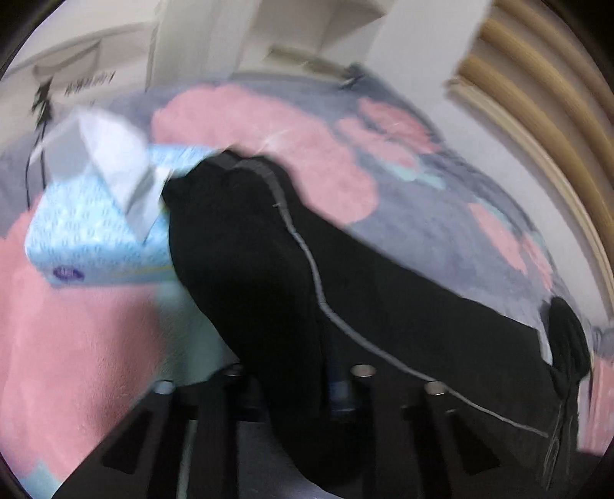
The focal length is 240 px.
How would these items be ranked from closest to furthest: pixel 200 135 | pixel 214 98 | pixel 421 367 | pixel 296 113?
pixel 421 367 < pixel 200 135 < pixel 214 98 < pixel 296 113

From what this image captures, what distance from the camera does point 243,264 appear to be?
0.107 m

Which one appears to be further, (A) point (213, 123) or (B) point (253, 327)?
(A) point (213, 123)

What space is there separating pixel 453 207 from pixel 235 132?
36.9cm

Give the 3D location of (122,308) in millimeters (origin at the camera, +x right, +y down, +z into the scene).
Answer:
(-101, 26, 103)

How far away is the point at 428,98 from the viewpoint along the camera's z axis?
587mm

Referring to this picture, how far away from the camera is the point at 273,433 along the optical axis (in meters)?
0.095

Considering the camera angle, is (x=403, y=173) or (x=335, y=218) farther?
(x=403, y=173)

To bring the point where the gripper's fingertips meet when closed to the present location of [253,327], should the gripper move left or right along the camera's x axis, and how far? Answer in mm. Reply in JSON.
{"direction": "left", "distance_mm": 22}

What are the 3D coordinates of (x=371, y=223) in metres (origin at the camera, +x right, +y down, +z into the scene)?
(0.069, -0.039, 0.231)

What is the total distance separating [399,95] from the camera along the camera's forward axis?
2.087ft

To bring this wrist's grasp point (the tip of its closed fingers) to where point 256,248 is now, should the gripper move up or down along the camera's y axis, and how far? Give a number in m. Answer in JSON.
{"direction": "up", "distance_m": 0.041}

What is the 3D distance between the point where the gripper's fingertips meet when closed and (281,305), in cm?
3.3

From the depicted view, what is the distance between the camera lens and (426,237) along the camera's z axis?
25.3 cm

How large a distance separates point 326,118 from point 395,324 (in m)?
0.377

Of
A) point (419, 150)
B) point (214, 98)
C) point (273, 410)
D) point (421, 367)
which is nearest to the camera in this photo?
point (273, 410)

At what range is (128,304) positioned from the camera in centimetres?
10.6

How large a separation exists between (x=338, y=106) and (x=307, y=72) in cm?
20.3

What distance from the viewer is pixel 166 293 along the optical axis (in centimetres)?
12.0

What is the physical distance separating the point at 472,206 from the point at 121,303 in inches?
22.73

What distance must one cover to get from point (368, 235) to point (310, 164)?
0.110 meters

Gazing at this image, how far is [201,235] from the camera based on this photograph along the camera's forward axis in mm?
114

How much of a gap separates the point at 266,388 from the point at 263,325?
29 millimetres

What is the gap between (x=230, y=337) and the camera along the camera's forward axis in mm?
104

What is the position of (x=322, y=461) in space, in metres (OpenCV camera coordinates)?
(0.009, 0.093, 0.082)

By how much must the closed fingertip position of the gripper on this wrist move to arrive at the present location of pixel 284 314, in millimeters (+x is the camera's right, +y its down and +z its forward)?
(-8, -12, -28)

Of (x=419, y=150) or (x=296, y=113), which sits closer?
(x=296, y=113)
